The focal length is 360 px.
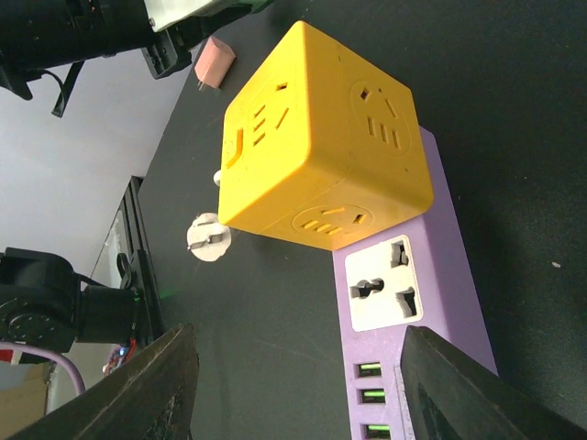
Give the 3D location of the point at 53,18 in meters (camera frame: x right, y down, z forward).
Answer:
(-0.152, -0.131, 0.229)

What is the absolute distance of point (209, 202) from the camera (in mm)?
365

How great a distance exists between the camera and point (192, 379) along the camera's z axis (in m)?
0.09

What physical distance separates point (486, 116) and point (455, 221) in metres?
0.05

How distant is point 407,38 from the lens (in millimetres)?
206

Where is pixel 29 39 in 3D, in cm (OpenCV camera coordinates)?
(-16.6, -11.6, 22.6)

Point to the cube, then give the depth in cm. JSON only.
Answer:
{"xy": [316, 137], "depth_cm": 10.1}

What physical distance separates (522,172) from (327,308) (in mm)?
118

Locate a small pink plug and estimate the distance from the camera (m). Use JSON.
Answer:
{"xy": [217, 62], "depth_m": 0.396}

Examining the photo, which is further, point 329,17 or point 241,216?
point 329,17

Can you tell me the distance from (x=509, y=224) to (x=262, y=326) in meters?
0.17

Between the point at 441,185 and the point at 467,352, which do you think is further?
the point at 441,185

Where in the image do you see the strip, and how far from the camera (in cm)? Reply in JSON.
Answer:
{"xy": [431, 303], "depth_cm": 12.6}

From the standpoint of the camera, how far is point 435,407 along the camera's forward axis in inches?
3.03

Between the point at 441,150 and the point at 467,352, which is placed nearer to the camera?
the point at 467,352

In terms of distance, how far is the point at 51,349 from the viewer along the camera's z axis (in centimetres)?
35.4

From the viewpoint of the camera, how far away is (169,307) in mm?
384

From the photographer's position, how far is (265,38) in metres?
0.35

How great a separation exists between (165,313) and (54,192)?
1.274 ft

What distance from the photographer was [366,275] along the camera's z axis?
0.15m
